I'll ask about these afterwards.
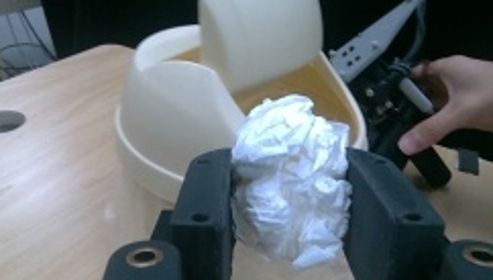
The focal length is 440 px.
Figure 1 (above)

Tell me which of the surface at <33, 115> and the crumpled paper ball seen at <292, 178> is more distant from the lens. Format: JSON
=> {"value": "surface at <33, 115>"}
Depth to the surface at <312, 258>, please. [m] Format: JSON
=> {"value_m": 0.095}
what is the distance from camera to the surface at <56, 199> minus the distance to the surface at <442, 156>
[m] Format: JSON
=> {"value_m": -0.110}
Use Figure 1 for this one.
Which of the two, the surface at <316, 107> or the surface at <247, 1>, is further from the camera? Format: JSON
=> {"value": "surface at <316, 107>"}
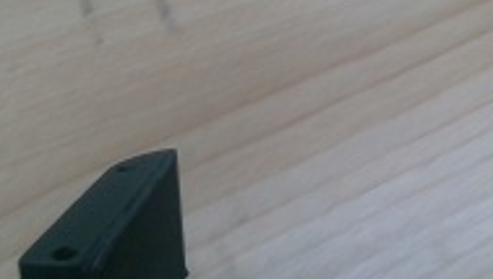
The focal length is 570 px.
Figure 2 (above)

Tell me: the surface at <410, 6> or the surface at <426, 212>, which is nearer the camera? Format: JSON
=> {"value": "surface at <426, 212>"}
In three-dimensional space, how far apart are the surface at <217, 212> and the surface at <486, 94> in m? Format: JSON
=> {"value_m": 0.081}
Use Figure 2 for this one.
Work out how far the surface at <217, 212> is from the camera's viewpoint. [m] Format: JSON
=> {"value_m": 0.143}
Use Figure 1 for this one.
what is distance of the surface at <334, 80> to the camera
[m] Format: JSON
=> {"value_m": 0.257}
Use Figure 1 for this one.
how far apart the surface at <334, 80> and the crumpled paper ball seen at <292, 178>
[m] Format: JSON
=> {"value_m": 0.171}
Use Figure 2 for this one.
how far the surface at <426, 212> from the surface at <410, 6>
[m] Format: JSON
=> {"value_m": 0.068}
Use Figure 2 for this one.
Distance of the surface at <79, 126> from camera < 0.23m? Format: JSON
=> {"value": true}
